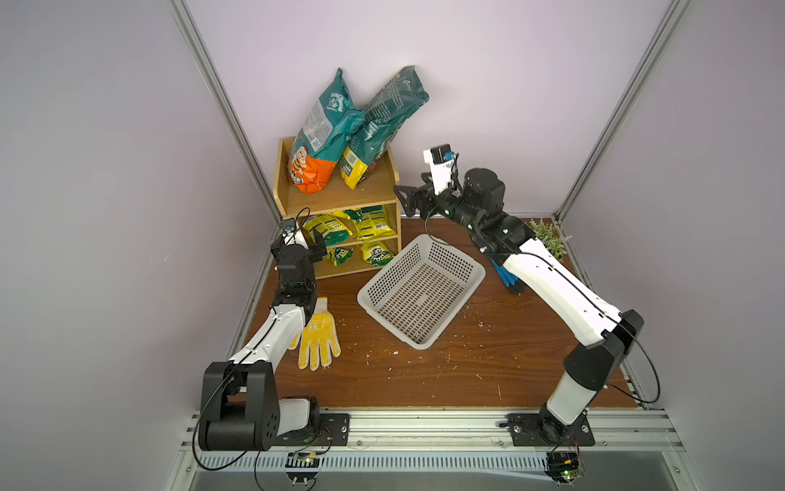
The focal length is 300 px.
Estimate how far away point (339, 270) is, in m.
1.04
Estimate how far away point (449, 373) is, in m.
0.84
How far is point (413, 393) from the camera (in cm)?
80.8
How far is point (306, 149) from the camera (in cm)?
76.7
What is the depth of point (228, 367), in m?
0.44
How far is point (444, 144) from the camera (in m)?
0.56
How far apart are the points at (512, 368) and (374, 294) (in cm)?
45.8
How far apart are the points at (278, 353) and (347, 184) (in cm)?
48.5
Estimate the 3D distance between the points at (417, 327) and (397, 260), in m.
0.22
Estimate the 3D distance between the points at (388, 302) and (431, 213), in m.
0.45
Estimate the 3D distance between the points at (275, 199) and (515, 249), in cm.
58.6
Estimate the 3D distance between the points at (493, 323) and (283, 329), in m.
0.65
